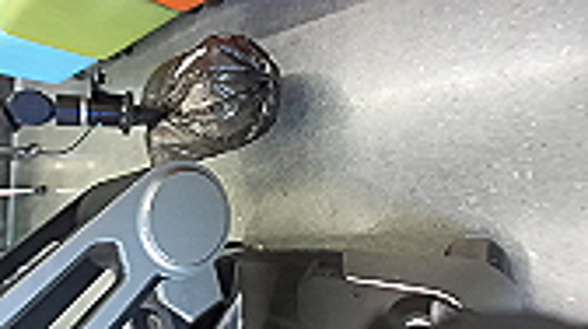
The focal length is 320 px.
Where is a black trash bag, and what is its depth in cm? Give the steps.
Pixel: (211, 89)
Opposite edges: (165, 111), (278, 73)
Apparent size = √((278 − 165)² + (111 − 73)²) = 119 px
True size ≈ 25.2 cm
Distance = focal length × true size ÷ apparent size = 320 × 25.2 ÷ 119 = 67.8 cm
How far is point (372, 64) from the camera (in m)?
0.673
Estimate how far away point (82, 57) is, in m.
1.298
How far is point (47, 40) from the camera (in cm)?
110.7
